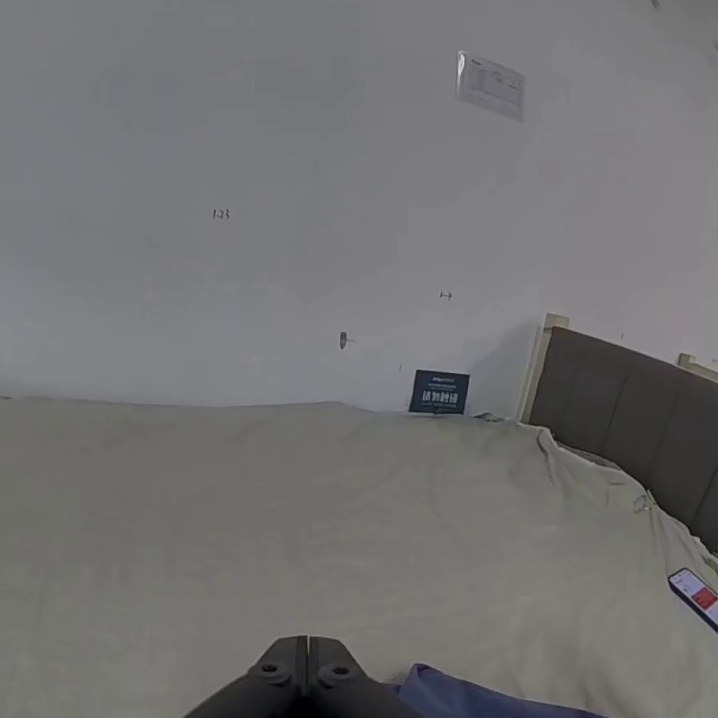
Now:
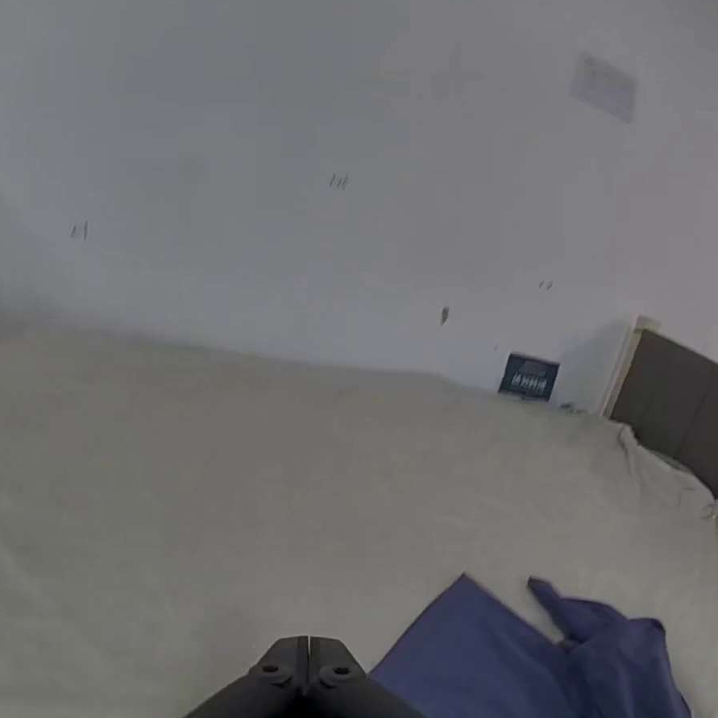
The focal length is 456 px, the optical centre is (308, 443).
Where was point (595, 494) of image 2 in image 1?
[514, 505]
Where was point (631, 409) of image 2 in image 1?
[548, 410]
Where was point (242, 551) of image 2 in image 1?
[117, 621]
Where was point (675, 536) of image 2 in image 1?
[606, 536]
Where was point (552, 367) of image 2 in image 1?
[462, 379]
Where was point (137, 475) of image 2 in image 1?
[15, 548]
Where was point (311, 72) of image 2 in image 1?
[186, 107]
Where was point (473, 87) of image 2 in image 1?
[352, 104]
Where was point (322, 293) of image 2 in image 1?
[214, 333]
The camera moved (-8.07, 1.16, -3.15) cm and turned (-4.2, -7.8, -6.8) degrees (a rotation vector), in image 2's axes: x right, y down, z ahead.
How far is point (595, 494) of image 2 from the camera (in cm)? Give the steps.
In image 1: (514, 505)
Lens distortion: too large to triangulate
Depth by eye ~ 72.6 cm
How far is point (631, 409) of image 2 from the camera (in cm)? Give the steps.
In image 1: (548, 410)
Lens distortion: too large to triangulate
Depth by eye ~ 107.3 cm
